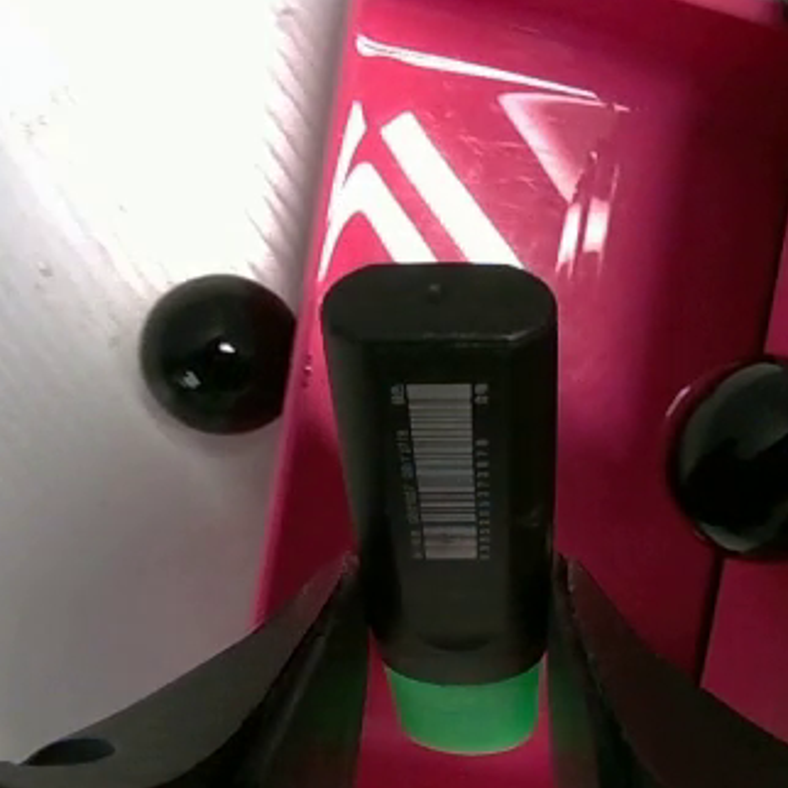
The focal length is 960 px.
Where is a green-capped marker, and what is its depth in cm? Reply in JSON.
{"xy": [441, 353], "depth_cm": 9.8}
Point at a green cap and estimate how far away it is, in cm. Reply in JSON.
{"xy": [463, 720], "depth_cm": 14.6}
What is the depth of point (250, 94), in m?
0.200
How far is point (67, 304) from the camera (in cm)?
19.4
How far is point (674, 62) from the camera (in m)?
0.199
